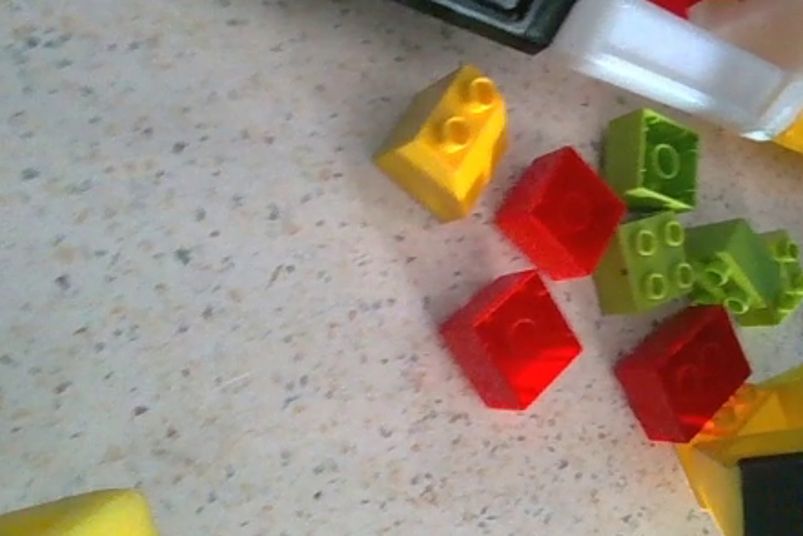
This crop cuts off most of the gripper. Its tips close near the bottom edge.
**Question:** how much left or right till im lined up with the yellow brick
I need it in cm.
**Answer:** 1.7 cm left

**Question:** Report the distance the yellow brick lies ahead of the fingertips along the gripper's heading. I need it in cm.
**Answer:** 12.4 cm

